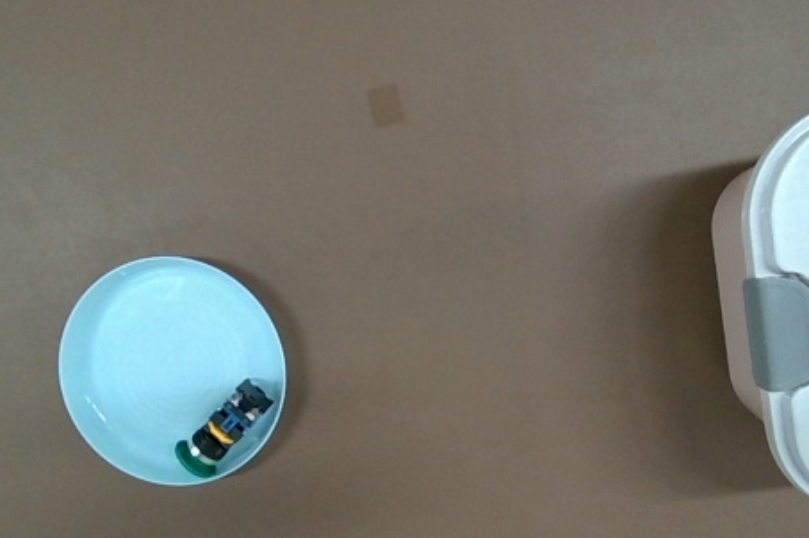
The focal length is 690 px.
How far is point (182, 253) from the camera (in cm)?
55.1
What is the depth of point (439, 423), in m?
0.55
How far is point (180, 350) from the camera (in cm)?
55.8
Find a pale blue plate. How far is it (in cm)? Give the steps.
Location: (166, 334)
Edges: (90, 289), (255, 454)
Apparent span = sqrt((255 - 90)^2 + (454 - 289)^2) = 233 px
True span: about 18.5 cm
Distance = focal length * true span / apparent span = 690 * 18.5 / 233 = 54.8 cm
